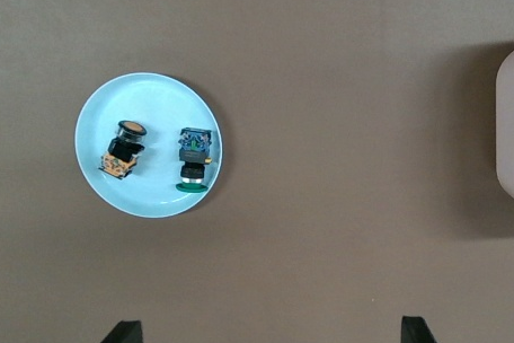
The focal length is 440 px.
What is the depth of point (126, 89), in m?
0.545
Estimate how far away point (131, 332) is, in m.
0.140
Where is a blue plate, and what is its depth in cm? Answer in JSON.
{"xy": [154, 100], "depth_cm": 54.9}
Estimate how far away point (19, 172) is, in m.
0.569
